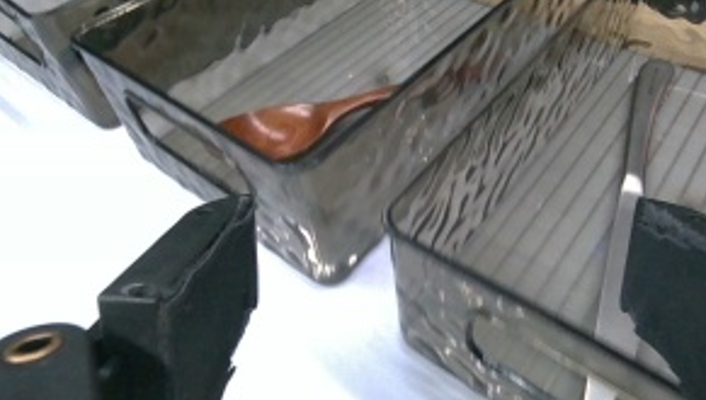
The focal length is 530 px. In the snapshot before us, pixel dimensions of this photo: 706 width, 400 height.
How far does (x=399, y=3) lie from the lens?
0.381 m

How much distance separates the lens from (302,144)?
0.275 m

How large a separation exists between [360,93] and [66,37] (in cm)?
15.7

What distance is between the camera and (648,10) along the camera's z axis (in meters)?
0.307

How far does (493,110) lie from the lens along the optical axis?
0.195m

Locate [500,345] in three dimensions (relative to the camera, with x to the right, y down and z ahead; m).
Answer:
(0.045, 0.044, 0.157)

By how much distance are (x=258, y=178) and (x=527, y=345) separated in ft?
0.356

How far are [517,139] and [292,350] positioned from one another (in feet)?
0.436

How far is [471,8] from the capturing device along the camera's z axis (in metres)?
0.368

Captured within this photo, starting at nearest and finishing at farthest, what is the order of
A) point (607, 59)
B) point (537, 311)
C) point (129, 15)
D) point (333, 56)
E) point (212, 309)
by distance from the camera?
point (212, 309), point (537, 311), point (129, 15), point (607, 59), point (333, 56)

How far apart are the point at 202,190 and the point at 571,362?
0.605ft

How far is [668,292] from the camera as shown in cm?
8.4

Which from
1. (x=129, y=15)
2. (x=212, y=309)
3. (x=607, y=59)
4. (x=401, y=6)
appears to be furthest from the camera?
(x=401, y=6)

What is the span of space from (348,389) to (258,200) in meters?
0.081

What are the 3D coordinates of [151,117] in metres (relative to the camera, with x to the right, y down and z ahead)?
(-0.095, -0.039, 0.255)

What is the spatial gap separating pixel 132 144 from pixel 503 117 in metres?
0.215

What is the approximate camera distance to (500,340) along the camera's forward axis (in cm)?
15.5

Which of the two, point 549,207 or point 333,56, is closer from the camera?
point 549,207

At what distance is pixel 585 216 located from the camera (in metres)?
0.239

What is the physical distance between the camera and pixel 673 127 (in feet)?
0.888

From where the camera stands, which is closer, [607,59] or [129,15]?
[129,15]

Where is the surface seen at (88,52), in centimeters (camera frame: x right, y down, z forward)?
(-11.5, -6.5, 23.6)

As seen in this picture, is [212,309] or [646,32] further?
[646,32]
